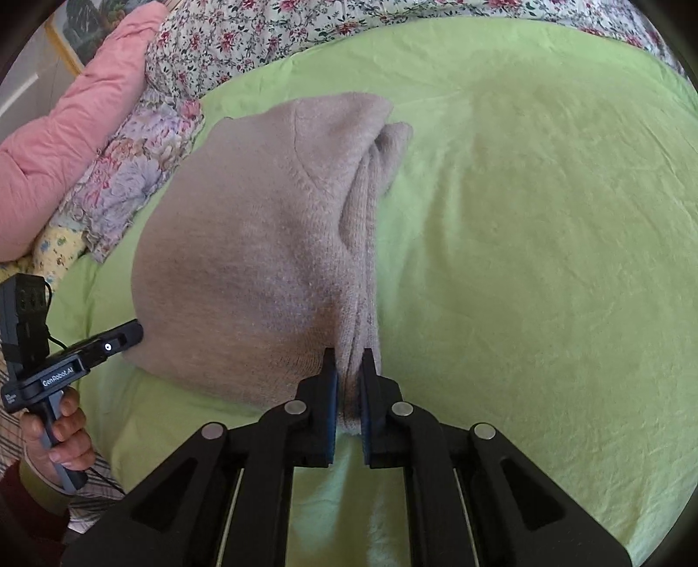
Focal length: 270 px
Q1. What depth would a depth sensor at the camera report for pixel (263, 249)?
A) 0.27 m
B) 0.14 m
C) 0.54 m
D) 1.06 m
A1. B

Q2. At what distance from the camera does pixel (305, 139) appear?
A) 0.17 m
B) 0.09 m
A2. A

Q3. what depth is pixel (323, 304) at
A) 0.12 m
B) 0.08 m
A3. A

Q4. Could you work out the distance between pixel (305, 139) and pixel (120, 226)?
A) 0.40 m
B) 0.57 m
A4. B

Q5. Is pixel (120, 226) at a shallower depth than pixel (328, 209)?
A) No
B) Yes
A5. A

